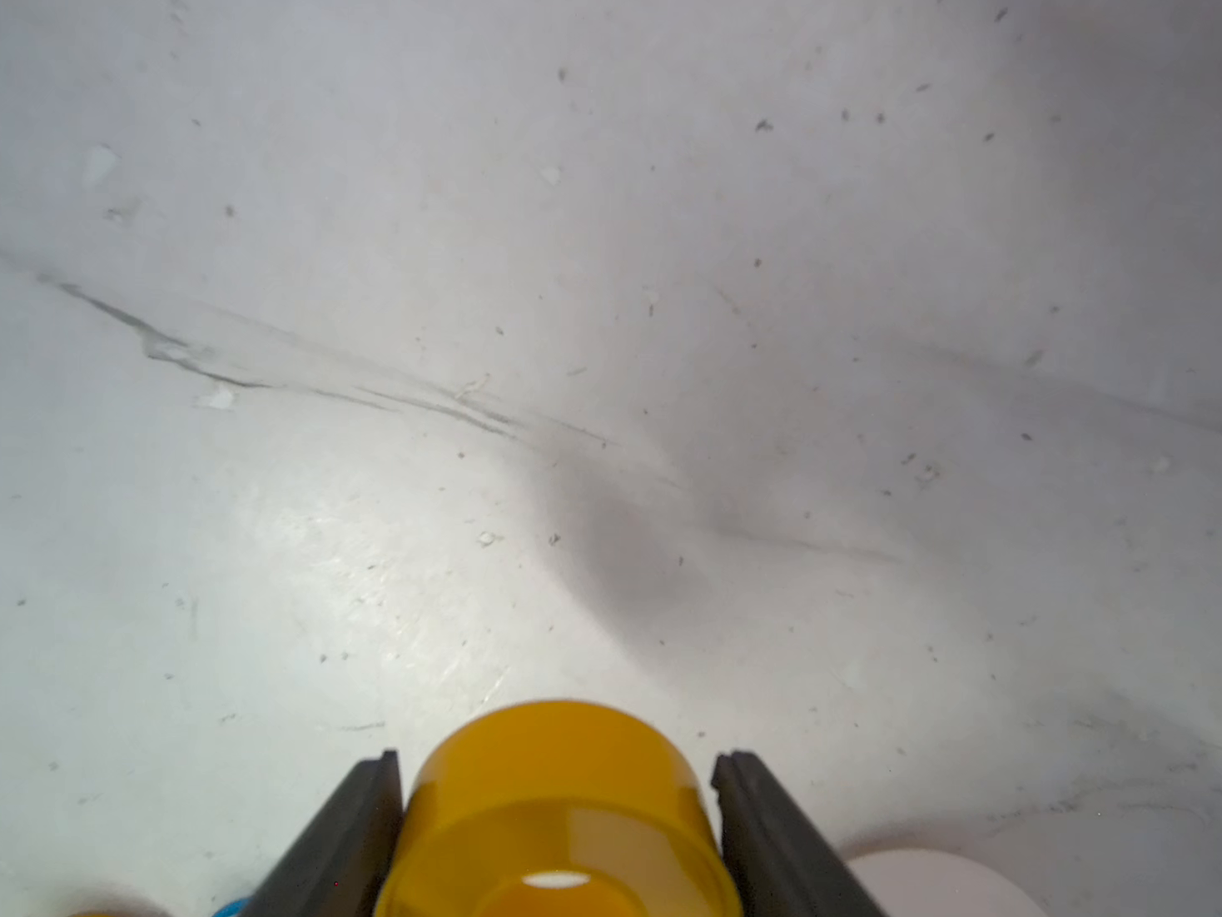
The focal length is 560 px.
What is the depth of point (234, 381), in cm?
14.2
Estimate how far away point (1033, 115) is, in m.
0.119
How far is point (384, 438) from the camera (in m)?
0.144
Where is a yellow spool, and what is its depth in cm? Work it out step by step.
Pixel: (613, 845)
Opposite edges: (399, 840), (714, 840)
Apparent span = 714 - 399 = 315 px
Actual span: about 4.5 cm
Distance = focal length * actual span / apparent span = 560 * 4.5 / 315 = 8.0 cm
